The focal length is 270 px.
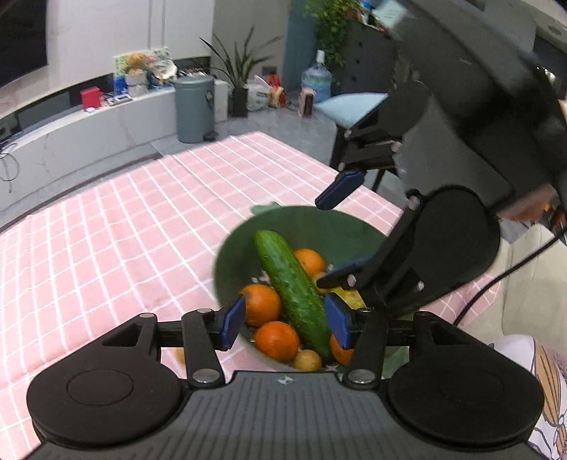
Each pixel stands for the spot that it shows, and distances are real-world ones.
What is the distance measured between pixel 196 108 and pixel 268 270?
1.419 metres

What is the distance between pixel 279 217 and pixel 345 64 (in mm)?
2653

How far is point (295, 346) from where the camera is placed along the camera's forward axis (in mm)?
227

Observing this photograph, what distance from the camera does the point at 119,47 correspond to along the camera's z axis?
1.091 meters

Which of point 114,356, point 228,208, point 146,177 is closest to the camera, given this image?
point 114,356

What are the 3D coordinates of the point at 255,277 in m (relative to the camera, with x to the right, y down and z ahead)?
(-0.033, 0.045, 0.291)

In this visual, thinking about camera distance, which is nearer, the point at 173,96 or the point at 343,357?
the point at 343,357

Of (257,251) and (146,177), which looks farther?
(146,177)

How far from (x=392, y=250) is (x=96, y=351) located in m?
0.149

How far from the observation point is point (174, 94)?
1371 mm

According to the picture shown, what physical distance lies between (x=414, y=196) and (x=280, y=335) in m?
0.162

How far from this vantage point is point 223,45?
158.5 centimetres

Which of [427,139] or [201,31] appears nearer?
[427,139]

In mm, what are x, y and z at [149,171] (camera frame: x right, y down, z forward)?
(-273, -132, 470)

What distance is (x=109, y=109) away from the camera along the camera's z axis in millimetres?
1129

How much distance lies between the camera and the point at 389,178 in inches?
55.96

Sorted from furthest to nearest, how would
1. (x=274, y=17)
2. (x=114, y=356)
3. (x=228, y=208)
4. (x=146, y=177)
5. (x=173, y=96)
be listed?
(x=274, y=17) > (x=173, y=96) > (x=146, y=177) > (x=228, y=208) > (x=114, y=356)

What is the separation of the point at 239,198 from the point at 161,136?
55.48 inches

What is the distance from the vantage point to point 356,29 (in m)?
1.984

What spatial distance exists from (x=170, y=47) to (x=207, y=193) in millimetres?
1664

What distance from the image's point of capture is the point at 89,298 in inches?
10.04

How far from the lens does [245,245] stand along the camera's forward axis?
274 mm

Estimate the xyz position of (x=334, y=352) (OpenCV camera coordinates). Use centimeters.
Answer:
(4.4, 10.4, 22.0)
